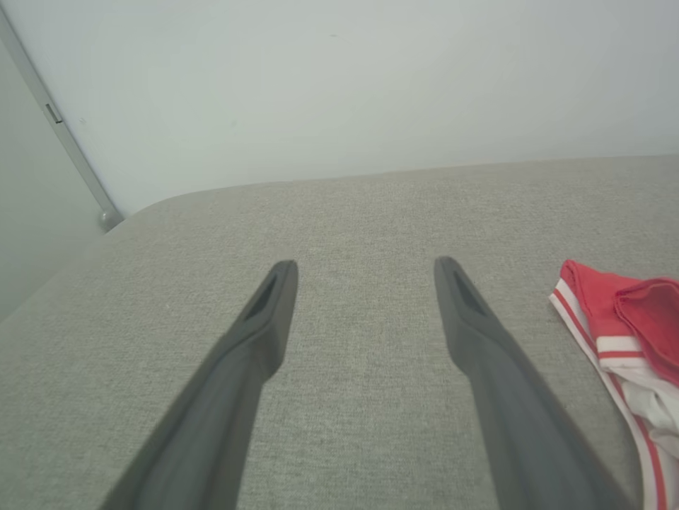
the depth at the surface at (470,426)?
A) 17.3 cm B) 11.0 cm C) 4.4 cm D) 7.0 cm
A) 17.3 cm
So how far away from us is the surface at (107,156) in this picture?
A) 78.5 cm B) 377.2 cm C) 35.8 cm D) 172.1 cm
A) 78.5 cm
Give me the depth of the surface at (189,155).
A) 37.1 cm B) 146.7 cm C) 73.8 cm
C) 73.8 cm
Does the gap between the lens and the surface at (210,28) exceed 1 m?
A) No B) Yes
A) No
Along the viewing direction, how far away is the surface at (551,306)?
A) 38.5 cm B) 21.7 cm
B) 21.7 cm
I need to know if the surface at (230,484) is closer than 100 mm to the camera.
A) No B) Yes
B) Yes
